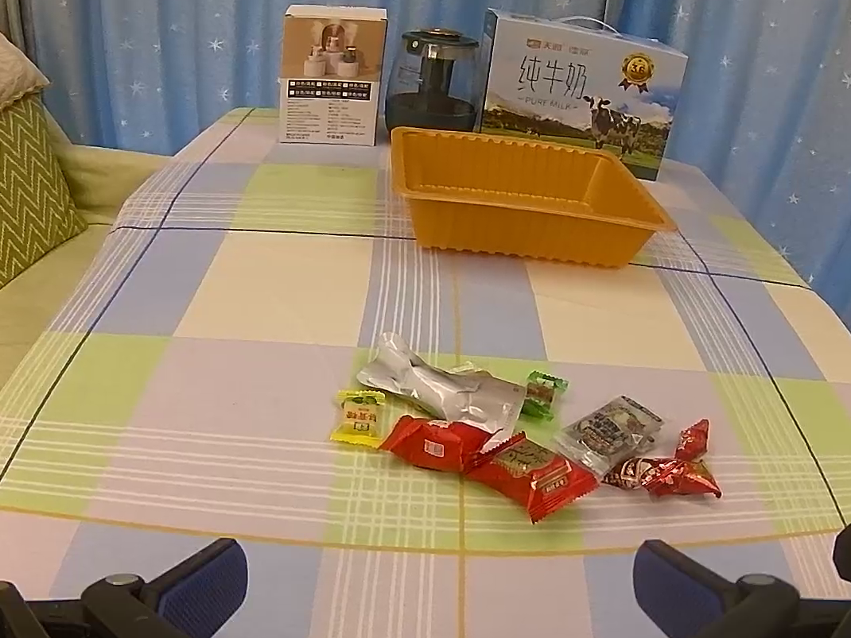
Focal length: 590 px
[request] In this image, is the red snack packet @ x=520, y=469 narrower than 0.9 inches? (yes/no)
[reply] no
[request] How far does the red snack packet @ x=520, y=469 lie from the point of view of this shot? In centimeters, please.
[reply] Maybe 33.4 centimeters.
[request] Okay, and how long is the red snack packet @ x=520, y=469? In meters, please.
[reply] That's around 0.055 meters.
